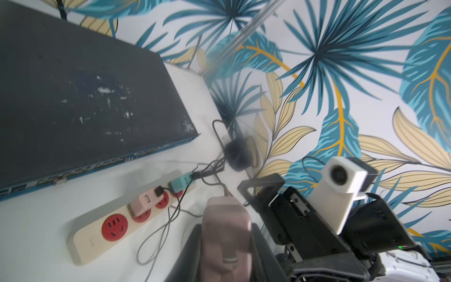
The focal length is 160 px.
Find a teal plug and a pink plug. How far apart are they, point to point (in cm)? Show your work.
Teal plug: pixel (180, 182), depth ~ 33.1 cm
Pink plug: pixel (141, 202), depth ~ 25.4 cm
Offset in the image plane ~ 4.2 cm
Depth offset = 33.1 - 25.4 = 7.7 cm
Straight-line distance = sqrt(offset in the image plane**2 + depth offset**2) = sqrt(4.2**2 + 7.7**2) = 8.8 cm
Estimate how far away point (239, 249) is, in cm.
7.9
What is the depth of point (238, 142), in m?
0.66
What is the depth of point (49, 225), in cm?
21.8
